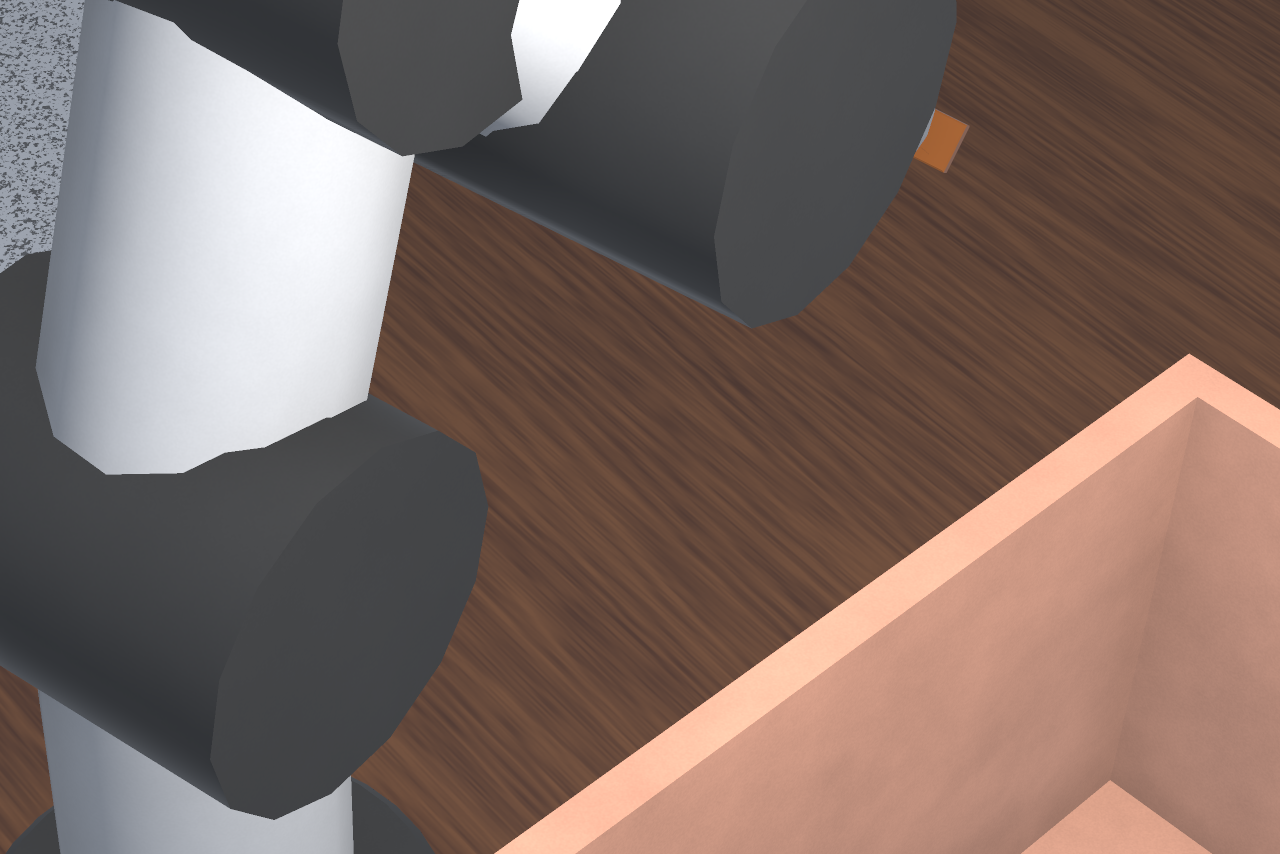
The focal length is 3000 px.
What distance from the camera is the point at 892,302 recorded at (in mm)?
1144

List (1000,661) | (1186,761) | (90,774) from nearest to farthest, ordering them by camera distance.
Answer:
(90,774)
(1000,661)
(1186,761)

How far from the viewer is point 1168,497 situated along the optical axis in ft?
2.882

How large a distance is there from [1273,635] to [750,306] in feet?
0.796

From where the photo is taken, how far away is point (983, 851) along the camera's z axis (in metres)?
0.919

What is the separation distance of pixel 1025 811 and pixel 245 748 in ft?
0.992

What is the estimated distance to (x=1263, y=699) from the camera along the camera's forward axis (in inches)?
35.23

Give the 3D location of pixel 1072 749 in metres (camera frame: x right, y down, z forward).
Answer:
(0.134, 0.100, 0.929)

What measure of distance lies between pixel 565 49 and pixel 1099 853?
0.378m

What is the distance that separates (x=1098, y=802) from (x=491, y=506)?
9.37 inches

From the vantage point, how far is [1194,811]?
3.096 feet

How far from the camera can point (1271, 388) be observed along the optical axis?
3.664ft

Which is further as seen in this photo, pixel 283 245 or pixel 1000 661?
pixel 1000 661

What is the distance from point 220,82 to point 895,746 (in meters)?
0.286

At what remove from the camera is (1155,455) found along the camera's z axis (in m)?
0.855

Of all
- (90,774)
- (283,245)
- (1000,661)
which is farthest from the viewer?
(1000,661)

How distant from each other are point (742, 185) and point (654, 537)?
372 mm

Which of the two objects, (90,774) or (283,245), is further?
(90,774)

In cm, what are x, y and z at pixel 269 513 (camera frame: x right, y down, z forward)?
(-8.6, 2.0, 69.7)

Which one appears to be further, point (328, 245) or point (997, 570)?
point (997, 570)

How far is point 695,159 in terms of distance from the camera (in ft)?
2.229

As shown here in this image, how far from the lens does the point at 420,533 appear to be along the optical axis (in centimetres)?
74.6

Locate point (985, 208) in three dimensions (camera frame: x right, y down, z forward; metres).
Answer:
(0.137, -0.087, 1.189)
